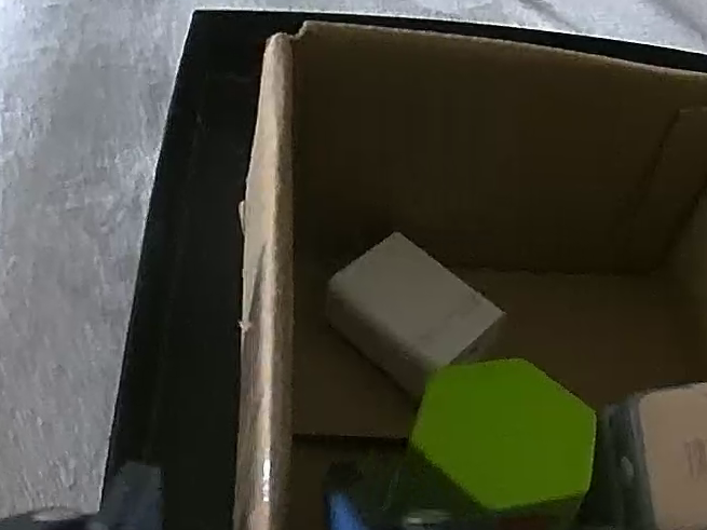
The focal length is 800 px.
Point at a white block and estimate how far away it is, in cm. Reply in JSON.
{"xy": [393, 302], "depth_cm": 24.0}
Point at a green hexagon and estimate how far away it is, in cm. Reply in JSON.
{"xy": [501, 429], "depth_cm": 18.7}
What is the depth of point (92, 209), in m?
0.299
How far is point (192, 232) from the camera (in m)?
0.283
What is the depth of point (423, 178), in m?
0.245
